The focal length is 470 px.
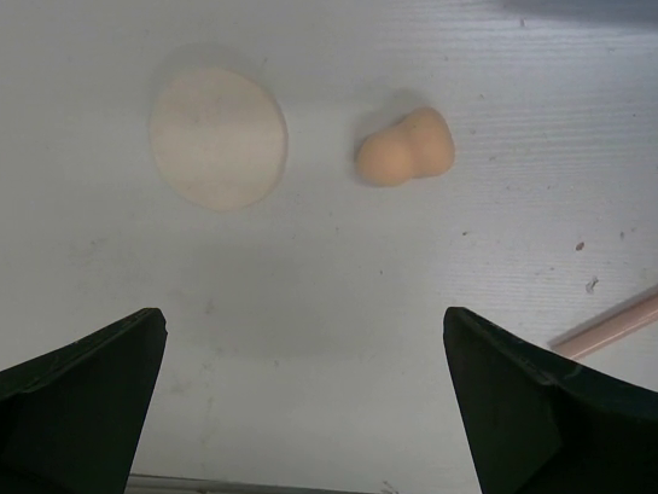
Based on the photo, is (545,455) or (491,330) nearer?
(545,455)

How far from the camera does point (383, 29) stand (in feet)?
0.895

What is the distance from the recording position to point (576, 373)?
3.54 inches

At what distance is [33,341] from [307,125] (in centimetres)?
28.2

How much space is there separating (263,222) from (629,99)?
0.226 meters

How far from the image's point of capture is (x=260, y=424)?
366 mm

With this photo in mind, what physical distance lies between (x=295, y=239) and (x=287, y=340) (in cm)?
7.6

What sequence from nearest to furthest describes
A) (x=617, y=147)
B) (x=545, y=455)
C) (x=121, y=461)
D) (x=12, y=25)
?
1. (x=545, y=455)
2. (x=121, y=461)
3. (x=617, y=147)
4. (x=12, y=25)

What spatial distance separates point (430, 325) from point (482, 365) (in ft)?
0.690

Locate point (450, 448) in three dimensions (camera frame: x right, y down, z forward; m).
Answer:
(0.092, 0.152, 0.350)

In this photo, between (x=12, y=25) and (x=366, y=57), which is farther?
(x=12, y=25)

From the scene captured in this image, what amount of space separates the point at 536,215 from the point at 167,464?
13.75 inches

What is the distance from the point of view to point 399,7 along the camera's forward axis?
10.58 inches

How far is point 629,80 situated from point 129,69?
293mm

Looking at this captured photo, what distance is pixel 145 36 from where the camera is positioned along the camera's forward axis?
290mm

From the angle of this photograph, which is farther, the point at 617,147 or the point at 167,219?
the point at 167,219

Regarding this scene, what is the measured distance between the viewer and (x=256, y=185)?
0.302m

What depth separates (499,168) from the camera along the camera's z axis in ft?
0.941

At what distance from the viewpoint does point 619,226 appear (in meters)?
0.288

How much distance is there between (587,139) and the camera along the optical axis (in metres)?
0.276

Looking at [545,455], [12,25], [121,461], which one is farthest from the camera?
[12,25]

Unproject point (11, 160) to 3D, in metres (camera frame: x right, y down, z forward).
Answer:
(-0.223, -0.061, 0.326)

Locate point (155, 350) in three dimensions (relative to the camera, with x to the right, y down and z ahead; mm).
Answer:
(-54, 32, 143)
